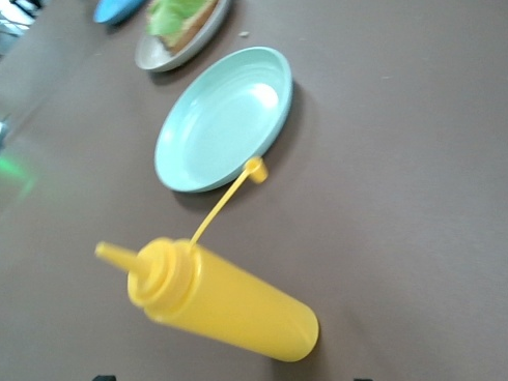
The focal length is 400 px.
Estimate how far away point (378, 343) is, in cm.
28.1
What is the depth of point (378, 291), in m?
0.297
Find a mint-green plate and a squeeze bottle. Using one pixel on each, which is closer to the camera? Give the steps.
Mint-green plate: pixel (228, 116), depth ≈ 49.2 cm
Squeeze bottle: pixel (187, 287), depth ≈ 20.4 cm
Depths: 20.4 < 49.2
Closer: squeeze bottle
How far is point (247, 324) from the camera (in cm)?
24.5
